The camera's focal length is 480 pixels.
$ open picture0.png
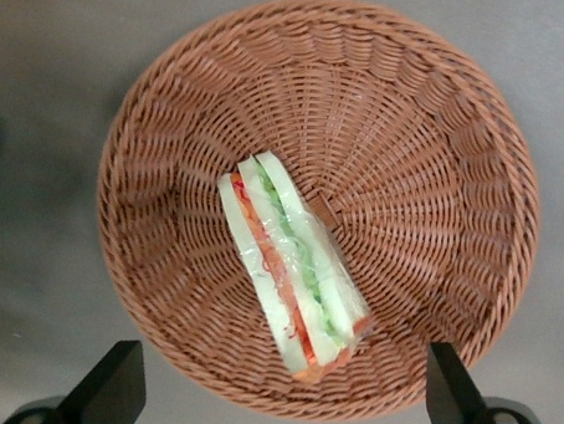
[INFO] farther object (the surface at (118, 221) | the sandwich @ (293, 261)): surface at (118, 221)
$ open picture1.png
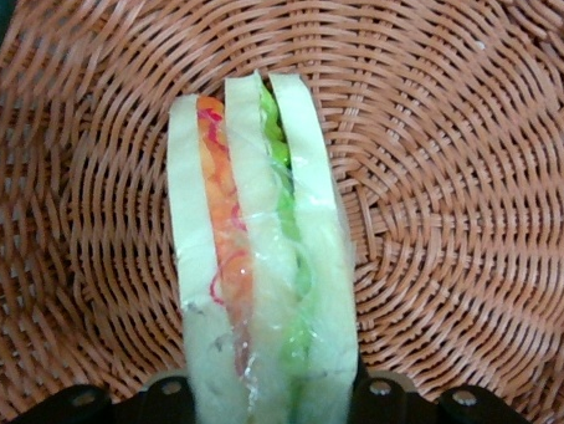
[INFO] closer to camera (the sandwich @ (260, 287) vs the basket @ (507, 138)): sandwich
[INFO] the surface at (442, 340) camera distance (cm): 19.2
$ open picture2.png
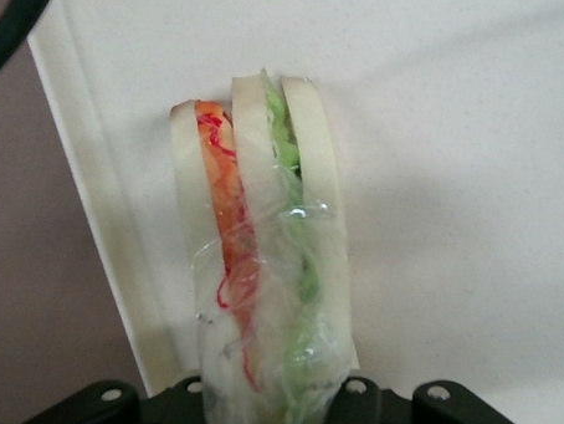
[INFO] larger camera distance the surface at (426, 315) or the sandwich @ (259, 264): surface at (426, 315)
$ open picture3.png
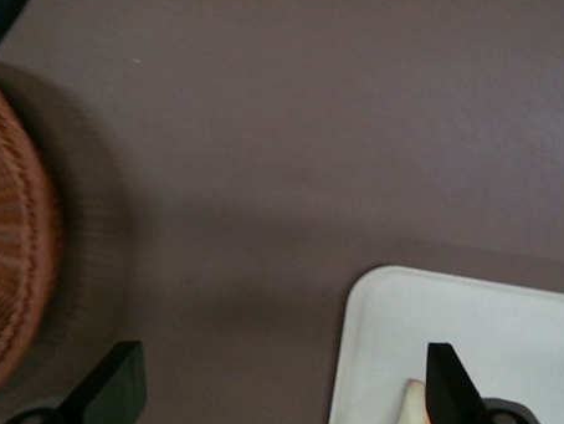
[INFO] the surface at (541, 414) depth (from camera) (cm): 33.0
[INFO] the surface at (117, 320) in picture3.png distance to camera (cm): 39.9
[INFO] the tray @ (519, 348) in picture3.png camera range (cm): 32.8
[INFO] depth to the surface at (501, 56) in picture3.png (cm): 31.5
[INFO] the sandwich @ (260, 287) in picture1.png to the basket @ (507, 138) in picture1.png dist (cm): 11.7
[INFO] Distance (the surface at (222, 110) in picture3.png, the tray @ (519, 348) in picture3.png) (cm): 27.5
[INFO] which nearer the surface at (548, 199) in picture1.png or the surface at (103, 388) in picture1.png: surface at (103, 388) in picture1.png
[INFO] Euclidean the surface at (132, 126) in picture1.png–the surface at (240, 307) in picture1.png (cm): 10.2
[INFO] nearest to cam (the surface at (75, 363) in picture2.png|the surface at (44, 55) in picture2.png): surface at (44, 55) in picture2.png
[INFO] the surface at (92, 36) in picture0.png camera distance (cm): 36.0
